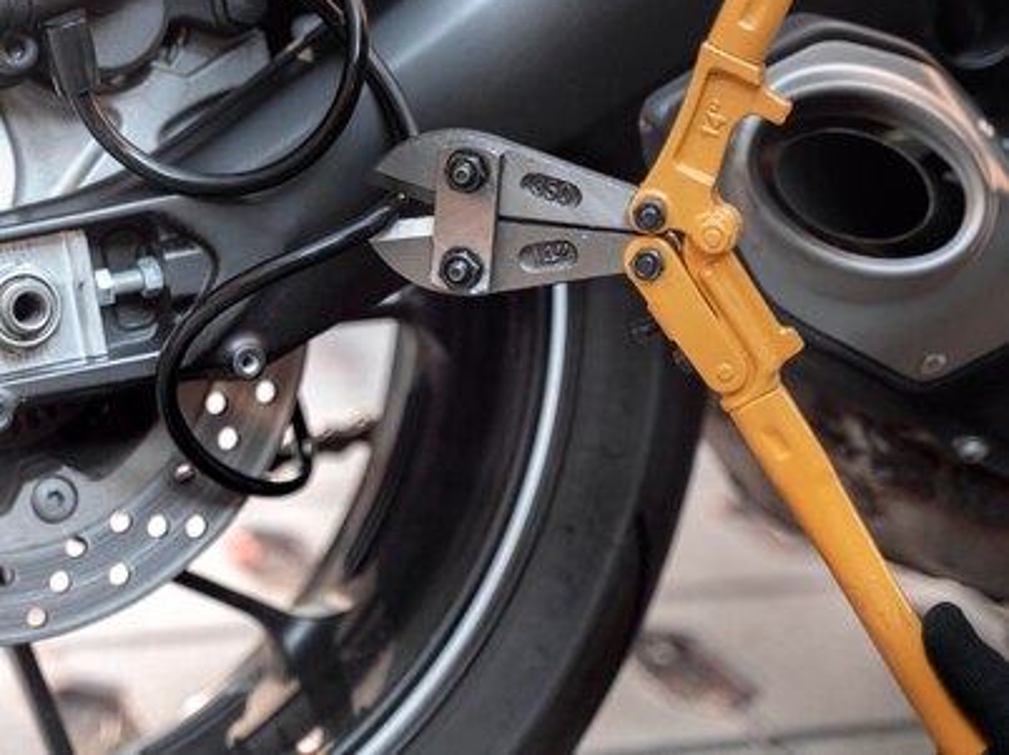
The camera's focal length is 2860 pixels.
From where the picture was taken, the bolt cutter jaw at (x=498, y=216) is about 94.8 cm away.
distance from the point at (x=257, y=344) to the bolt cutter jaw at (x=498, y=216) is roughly 9.3 cm
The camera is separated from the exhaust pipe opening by 102.8 cm.
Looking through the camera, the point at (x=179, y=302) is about 96.8 cm away.
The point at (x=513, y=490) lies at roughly 105.6 cm from the camera.
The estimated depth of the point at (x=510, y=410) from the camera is 106.7 cm.
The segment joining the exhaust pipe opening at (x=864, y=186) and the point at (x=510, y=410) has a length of 15.3 cm.
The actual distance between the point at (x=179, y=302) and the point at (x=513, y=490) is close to 16.6 cm.
